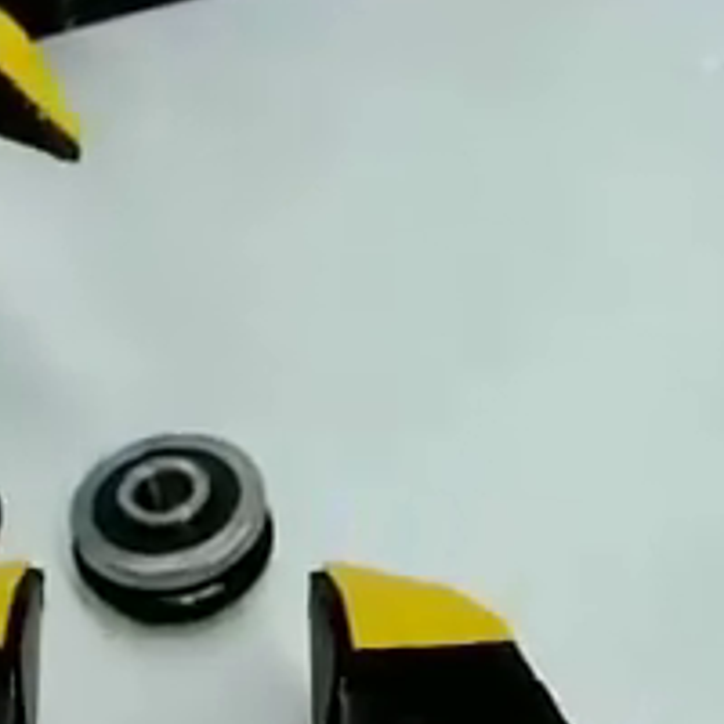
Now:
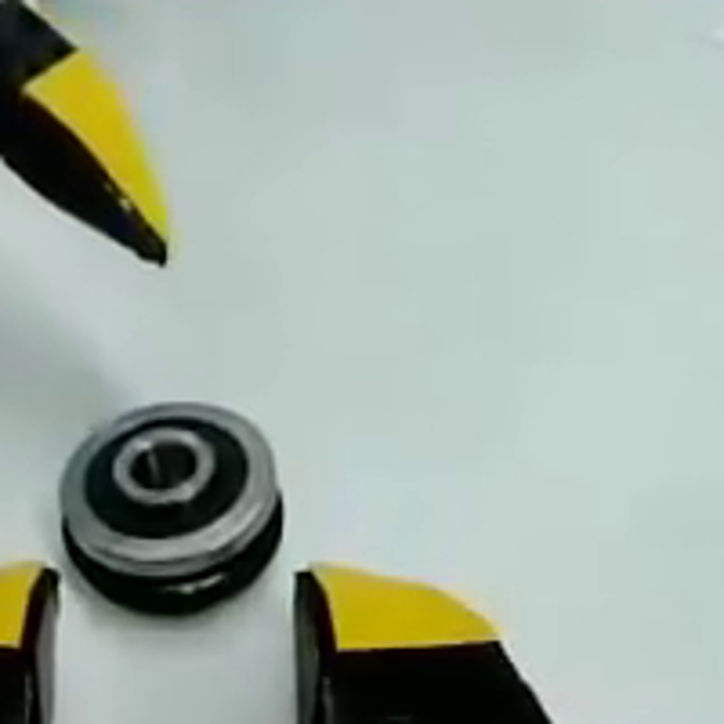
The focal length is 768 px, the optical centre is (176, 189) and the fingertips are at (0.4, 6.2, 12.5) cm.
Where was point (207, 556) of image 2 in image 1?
[204, 569]
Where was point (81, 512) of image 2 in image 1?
[89, 532]
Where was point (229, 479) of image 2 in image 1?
[223, 501]
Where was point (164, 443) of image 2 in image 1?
[164, 470]
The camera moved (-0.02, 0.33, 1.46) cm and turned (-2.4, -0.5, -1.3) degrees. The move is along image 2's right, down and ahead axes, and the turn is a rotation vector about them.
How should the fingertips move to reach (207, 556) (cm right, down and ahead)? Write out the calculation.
Match in image 1: (204, 569)
Lens distortion: too large to triangulate
Depth by eye ≈ 12.3 cm
Right of the camera ≈ 0.5 cm
Down from the camera ≈ 6.4 cm
From the fingertips = (right, down, depth) - fingertips = (0.5, 6.4, 12.3) - (0.4, 6.2, 12.5) = (0.1, 0.2, -0.2) cm
Between the fingers? yes
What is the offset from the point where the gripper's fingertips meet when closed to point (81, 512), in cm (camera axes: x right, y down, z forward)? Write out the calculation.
Match in image 1: (89, 532)
Lens distortion: too large to triangulate
Depth by eye ≈ 13.4 cm
Right of the camera ≈ -1.8 cm
Down from the camera ≈ 6.0 cm
From the fingertips = (right, down, depth) - fingertips = (-1.8, 6.0, 13.4) - (0.4, 6.2, 12.5) = (-2.2, -0.2, 0.9) cm
Between the fingers? maybe
